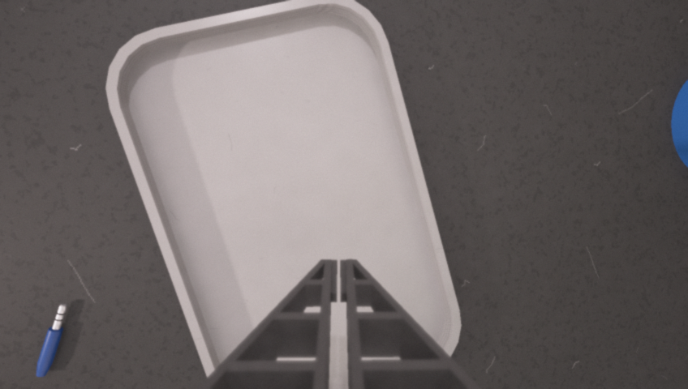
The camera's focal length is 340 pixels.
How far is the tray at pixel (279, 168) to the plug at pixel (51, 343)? 156 mm.
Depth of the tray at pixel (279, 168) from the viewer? 205 mm.
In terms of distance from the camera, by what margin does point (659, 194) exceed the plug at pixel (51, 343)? 83 mm.
